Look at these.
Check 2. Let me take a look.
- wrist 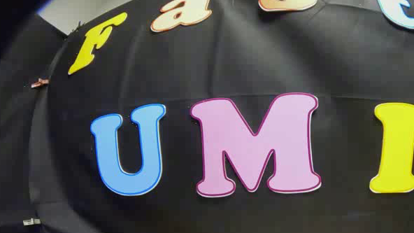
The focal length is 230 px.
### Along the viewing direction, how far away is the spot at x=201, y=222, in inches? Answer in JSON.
{"estimate_in": 25.5}

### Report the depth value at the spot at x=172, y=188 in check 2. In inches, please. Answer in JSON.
{"estimate_in": 26.5}

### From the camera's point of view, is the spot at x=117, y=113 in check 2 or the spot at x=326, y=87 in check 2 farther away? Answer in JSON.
{"estimate": "spot at x=117, y=113 in check 2"}

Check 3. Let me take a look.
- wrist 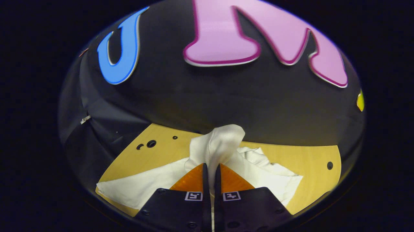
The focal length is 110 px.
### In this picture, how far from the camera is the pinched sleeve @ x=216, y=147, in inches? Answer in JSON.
{"estimate_in": 6.1}

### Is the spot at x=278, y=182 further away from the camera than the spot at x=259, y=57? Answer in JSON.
{"estimate": true}

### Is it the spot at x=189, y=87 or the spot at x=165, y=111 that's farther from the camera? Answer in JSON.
{"estimate": "spot at x=165, y=111"}

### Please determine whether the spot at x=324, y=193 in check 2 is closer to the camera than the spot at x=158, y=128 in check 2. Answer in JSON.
{"estimate": true}

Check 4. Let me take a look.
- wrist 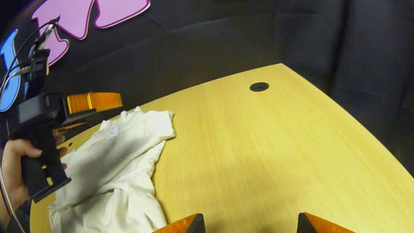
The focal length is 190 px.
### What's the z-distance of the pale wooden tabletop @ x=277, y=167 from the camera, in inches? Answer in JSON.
{"estimate_in": 10.6}

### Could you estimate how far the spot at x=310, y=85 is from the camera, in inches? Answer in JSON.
{"estimate_in": 17.0}

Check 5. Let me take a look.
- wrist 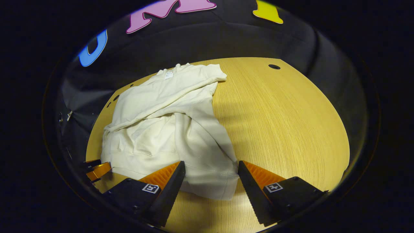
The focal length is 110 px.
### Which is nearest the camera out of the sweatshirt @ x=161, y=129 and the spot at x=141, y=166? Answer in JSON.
{"estimate": "spot at x=141, y=166"}

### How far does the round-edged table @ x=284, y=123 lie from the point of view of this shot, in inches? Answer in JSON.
{"estimate_in": 7.2}

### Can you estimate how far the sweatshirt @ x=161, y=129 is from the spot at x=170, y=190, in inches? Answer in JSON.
{"estimate_in": 6.6}

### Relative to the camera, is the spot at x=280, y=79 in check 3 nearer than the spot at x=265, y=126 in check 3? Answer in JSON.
{"estimate": true}

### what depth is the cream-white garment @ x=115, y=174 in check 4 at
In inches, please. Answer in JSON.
{"estimate_in": 14.3}

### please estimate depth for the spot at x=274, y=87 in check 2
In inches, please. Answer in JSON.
{"estimate_in": 24.7}

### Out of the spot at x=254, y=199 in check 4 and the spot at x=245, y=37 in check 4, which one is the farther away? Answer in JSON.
{"estimate": "spot at x=245, y=37 in check 4"}

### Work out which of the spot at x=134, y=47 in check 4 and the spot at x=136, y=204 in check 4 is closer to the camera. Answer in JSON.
{"estimate": "spot at x=136, y=204 in check 4"}

